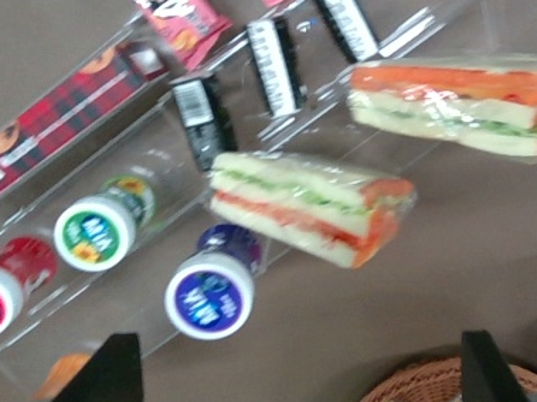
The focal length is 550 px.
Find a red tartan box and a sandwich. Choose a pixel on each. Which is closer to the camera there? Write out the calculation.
Red tartan box: at (99, 85), depth ≈ 44.0 cm
Sandwich: at (481, 102), depth ≈ 32.8 cm
Depths: 32.8 < 44.0
Closer to the camera: sandwich
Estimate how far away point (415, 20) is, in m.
0.545
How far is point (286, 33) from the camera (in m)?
0.425
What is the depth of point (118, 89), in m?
0.441
